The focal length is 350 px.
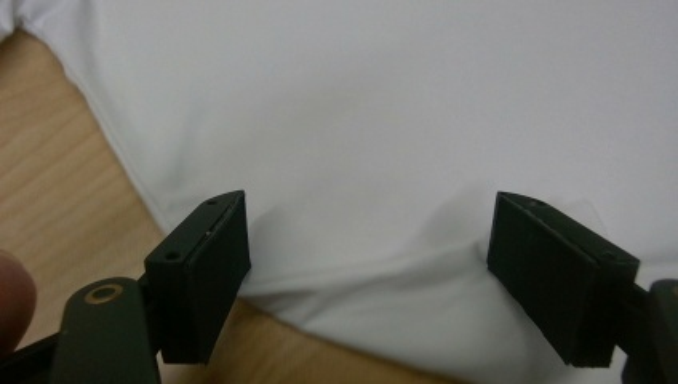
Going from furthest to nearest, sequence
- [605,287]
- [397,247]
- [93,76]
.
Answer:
1. [93,76]
2. [397,247]
3. [605,287]

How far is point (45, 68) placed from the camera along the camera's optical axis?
13.4 centimetres

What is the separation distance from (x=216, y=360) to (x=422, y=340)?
5.8 cm

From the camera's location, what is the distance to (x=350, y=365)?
3.79 inches

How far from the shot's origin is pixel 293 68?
0.14m

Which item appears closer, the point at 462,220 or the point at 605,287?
the point at 605,287

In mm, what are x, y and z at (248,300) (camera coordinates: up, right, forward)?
(-32, -27, 102)

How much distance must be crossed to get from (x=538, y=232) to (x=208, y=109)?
0.373 ft

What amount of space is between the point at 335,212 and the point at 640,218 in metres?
0.10

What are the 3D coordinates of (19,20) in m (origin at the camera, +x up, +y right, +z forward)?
(0.071, -0.132, 0.144)

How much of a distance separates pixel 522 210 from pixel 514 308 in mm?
27

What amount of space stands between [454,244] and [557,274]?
1.59 inches

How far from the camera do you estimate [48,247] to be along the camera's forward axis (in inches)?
4.19

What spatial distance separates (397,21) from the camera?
148mm

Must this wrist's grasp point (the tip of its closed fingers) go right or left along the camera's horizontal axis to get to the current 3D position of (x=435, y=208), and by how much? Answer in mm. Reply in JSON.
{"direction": "right", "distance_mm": 23}

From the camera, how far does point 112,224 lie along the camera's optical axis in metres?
0.11

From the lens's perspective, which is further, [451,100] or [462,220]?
[451,100]

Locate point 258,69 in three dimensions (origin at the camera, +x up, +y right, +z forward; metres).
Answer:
(0.049, -0.032, 0.137)

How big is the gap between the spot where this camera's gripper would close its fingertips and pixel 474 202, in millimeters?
36

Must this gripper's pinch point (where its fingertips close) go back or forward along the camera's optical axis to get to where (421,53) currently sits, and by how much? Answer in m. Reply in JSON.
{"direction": "forward", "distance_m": 0.029}

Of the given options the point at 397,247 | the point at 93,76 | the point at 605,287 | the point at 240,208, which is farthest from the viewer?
the point at 93,76

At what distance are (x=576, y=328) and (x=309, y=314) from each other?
0.212ft

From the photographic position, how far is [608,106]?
13.5 centimetres

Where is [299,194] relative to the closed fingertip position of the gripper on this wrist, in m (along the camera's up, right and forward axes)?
(0.007, -0.023, 0.002)

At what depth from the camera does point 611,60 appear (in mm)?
145

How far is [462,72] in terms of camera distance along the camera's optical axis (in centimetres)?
14.0

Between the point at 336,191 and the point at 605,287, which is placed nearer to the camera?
the point at 605,287
